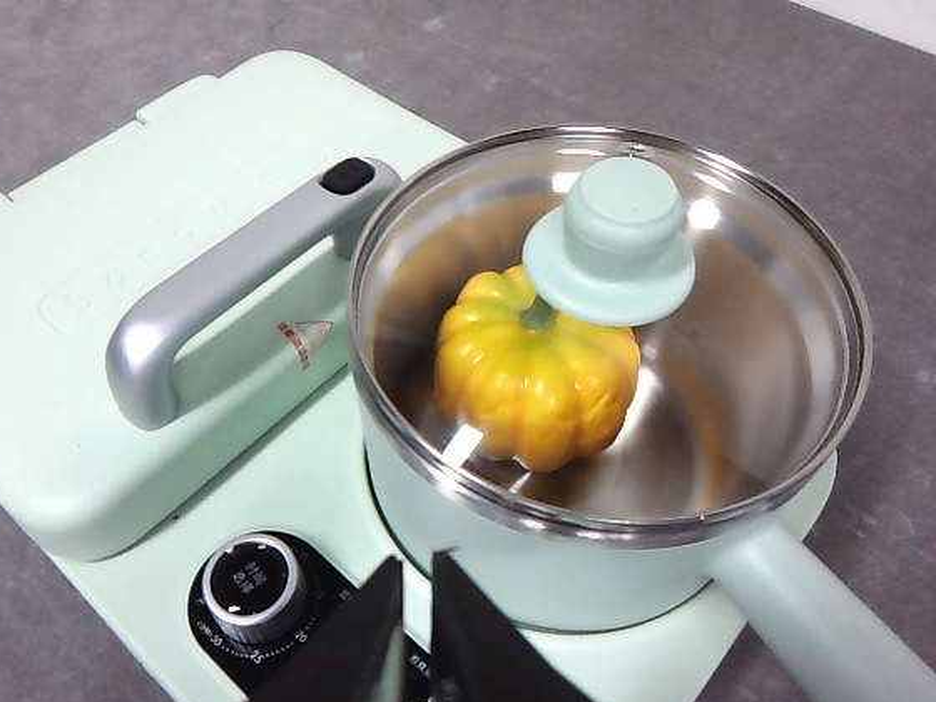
Input: The left gripper takes the mint-green knob and the right gripper takes the lid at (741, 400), both held across their width. Which gripper is closed further, right arm or left arm?
Output: left arm
Input: Set down on a tray, which would leave less free space on it, the lid or the mint-green knob?
Output: the lid
Input: If this photo were rotated 180 degrees, would the mint-green knob end up right of centre?
Output: no
